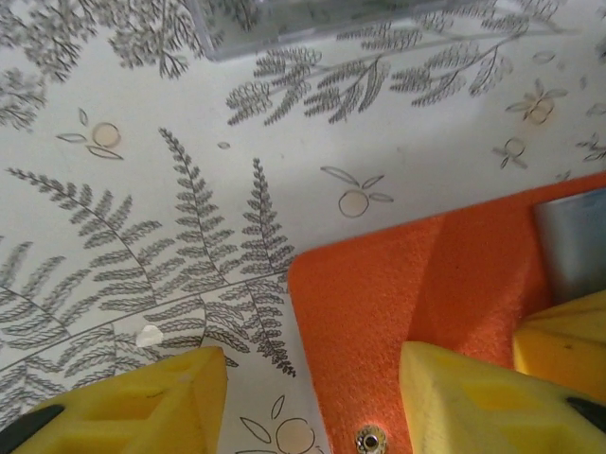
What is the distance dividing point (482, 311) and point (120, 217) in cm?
10.5

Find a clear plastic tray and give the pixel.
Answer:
(284, 24)

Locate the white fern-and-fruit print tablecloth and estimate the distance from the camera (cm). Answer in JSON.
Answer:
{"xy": [189, 189], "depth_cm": 10.5}

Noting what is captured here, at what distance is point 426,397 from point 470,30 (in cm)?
10.6

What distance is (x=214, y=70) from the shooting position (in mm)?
108

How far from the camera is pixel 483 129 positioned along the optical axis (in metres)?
0.111

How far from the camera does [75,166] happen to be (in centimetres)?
10.4

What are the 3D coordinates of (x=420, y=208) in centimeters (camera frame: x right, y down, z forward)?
(3.3, -0.6, 10.8)

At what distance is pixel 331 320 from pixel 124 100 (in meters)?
0.087

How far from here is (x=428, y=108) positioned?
0.362ft

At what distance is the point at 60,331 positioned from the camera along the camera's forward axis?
0.100m

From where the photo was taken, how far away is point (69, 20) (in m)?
0.107

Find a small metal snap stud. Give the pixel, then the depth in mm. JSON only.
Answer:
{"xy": [370, 440], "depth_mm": 100}

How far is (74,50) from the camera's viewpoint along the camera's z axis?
4.19 inches

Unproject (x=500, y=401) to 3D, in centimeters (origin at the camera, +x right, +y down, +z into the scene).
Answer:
(3.8, 3.4, 7.1)

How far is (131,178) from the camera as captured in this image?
10.4 cm

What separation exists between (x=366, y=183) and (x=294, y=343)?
0.050m
